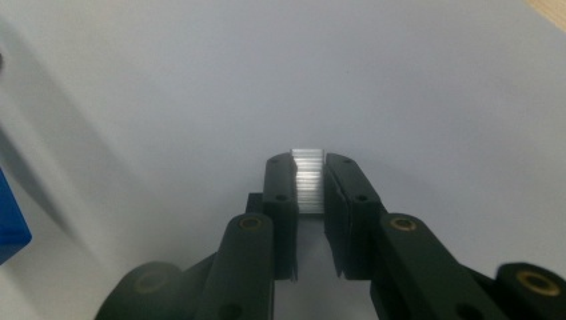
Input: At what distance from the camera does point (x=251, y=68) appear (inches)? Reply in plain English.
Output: The camera sees point (x=251, y=68) at a depth of 4.8 inches.
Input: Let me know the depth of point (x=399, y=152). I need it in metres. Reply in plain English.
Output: The distance from the camera to point (x=399, y=152) is 0.114 metres.
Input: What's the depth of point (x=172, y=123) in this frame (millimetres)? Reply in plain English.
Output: Measured from the camera, point (x=172, y=123) is 118 millimetres away.
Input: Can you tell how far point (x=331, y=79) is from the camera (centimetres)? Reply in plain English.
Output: The distance from the camera to point (x=331, y=79) is 12.1 centimetres.
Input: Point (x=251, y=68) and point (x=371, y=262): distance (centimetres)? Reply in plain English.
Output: A string stretched from point (x=251, y=68) to point (x=371, y=262) would measure 8.9 centimetres.
